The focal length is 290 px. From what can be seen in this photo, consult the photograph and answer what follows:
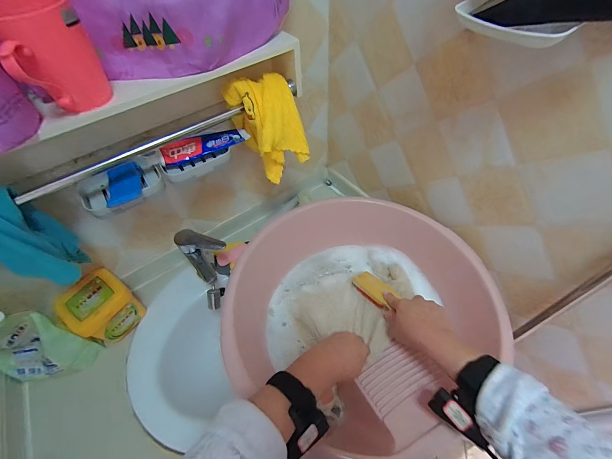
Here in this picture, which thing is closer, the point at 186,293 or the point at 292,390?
the point at 292,390

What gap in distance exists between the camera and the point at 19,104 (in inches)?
13.07

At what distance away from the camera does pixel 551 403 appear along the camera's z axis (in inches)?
11.73

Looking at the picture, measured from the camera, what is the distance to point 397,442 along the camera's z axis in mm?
391

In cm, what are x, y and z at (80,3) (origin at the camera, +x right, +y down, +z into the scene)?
(-28.7, -28.8, 37.1)

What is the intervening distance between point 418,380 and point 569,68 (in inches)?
17.89

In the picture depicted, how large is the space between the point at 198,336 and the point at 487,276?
615 millimetres

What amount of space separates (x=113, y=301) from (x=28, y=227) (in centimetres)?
22.2

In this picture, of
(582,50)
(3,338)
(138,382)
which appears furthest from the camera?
(138,382)

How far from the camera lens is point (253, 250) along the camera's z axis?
0.58m

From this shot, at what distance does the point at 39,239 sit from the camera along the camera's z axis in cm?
43.8

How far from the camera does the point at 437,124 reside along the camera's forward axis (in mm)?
524

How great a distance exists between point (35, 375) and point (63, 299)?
0.17m

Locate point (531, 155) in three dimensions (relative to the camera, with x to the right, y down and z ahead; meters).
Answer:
(0.329, -0.108, 0.426)

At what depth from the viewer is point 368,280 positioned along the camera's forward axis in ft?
2.00

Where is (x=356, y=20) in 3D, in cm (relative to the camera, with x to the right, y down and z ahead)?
(9.5, -39.3, 54.8)

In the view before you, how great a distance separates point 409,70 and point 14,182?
2.363 feet

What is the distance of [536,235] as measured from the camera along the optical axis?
0.48 m

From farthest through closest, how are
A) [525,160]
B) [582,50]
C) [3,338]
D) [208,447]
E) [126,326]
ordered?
1. [126,326]
2. [3,338]
3. [525,160]
4. [582,50]
5. [208,447]

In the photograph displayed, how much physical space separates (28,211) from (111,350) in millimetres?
374

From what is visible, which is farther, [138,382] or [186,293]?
[186,293]

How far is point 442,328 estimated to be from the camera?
16.31 inches
